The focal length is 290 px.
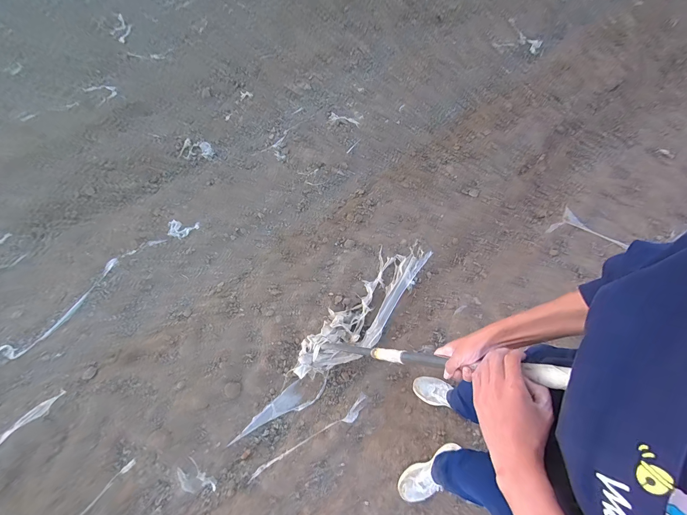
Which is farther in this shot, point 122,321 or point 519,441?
point 122,321

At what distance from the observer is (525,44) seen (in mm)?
1891

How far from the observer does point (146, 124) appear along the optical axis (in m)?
2.143

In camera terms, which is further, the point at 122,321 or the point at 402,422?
the point at 122,321

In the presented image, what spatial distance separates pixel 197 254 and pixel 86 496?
109.4cm

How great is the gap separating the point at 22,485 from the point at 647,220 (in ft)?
9.351

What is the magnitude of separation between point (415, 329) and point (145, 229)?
5.163 ft

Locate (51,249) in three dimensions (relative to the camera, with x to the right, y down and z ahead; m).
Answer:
(-1.684, -0.047, 1.700)

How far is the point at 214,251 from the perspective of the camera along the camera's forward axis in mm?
1676

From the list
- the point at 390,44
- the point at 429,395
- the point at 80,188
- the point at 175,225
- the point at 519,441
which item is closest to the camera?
the point at 519,441

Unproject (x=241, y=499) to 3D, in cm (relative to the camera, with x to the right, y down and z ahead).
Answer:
(-38.8, 91.8, 111.4)

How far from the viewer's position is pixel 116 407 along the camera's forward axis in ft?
4.149

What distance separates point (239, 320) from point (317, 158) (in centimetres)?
109.1

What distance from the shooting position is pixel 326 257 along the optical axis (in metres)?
1.545

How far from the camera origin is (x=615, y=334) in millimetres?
283

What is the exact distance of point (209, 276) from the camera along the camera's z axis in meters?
1.595

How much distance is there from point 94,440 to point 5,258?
4.265 ft

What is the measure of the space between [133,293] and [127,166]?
37.23 inches

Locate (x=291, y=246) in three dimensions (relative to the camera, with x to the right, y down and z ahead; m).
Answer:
(-0.282, -0.061, 1.605)

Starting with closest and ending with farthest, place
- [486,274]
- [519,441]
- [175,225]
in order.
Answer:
[519,441], [486,274], [175,225]

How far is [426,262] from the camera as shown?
1.461 m

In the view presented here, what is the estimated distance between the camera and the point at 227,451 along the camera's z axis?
1.188 m

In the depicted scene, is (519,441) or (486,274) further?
(486,274)
